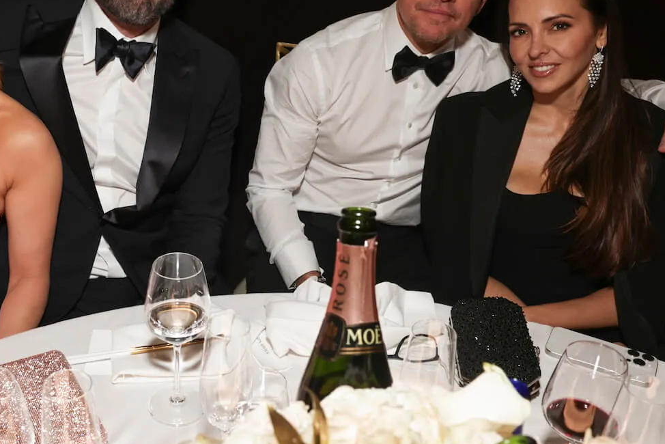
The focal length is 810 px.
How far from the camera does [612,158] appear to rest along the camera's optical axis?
2.16 metres

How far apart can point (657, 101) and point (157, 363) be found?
1.62 meters

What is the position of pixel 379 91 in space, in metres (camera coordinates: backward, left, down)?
(-2.44, -0.14, -0.39)

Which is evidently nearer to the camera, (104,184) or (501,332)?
(501,332)

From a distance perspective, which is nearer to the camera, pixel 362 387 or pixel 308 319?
pixel 362 387

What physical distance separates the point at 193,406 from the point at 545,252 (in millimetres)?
1274

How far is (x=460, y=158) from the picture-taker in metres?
2.28

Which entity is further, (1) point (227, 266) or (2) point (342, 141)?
(1) point (227, 266)

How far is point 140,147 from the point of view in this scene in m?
2.29

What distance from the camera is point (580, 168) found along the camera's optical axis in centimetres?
218

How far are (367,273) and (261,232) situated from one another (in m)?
1.39

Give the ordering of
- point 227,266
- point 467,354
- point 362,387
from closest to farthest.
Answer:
point 362,387, point 467,354, point 227,266

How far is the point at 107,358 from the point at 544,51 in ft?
4.37

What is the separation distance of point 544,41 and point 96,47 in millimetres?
1182

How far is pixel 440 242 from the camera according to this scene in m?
2.32

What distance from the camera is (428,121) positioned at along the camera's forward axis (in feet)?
8.19

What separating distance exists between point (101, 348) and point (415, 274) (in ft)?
4.21

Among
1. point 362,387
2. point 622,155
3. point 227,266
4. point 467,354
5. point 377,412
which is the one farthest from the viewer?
point 227,266

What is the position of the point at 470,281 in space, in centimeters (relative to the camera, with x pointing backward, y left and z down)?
(-224, -36, 15)

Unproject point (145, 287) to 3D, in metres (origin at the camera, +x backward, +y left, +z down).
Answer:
(-2.29, 0.54, 0.19)

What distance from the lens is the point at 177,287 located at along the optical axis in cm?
136

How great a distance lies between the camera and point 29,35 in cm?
212

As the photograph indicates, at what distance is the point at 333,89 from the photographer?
242cm
